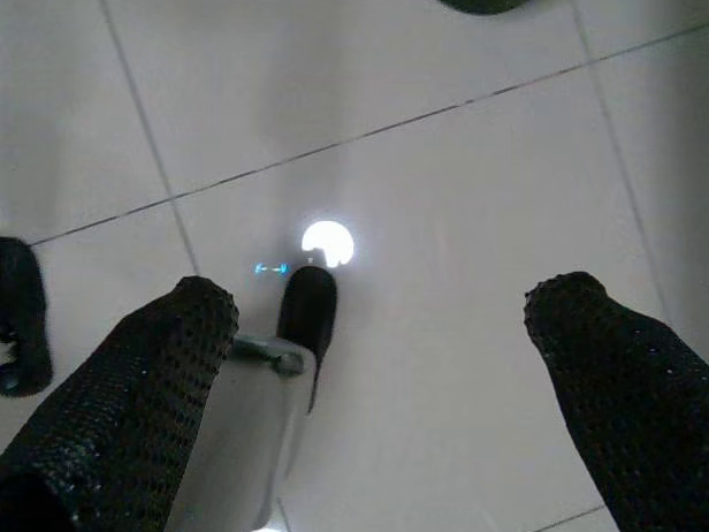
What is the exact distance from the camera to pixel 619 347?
74 mm

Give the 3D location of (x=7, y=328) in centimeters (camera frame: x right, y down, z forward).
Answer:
(-40.2, 7.2, 52.9)

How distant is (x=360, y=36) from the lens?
56.3 cm

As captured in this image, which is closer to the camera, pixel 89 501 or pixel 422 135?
pixel 89 501

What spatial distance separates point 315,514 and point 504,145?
1.695 feet

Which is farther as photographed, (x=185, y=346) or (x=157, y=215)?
(x=157, y=215)

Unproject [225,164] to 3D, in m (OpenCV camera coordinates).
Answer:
(-0.158, -0.124, 0.557)

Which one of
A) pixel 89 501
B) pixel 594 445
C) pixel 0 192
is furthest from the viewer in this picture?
pixel 0 192

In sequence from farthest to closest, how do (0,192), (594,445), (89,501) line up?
(0,192) > (594,445) > (89,501)

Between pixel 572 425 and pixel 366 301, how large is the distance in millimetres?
496

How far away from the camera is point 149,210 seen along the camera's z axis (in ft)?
1.820

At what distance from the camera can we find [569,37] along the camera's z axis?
0.578 metres

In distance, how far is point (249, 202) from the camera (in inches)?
22.17

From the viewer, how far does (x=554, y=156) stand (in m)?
0.581

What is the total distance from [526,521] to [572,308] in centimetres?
62.5

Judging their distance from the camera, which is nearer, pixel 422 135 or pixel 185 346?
pixel 185 346

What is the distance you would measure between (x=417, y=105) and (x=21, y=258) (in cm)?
51.1

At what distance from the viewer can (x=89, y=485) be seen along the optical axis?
0.179ft

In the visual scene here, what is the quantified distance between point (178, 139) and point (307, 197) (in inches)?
6.65

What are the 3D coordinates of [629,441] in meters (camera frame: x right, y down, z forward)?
(0.041, 0.026, 0.069)

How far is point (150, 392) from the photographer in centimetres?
6.7

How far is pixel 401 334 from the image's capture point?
58.2cm

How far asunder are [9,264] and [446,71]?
57.1 cm
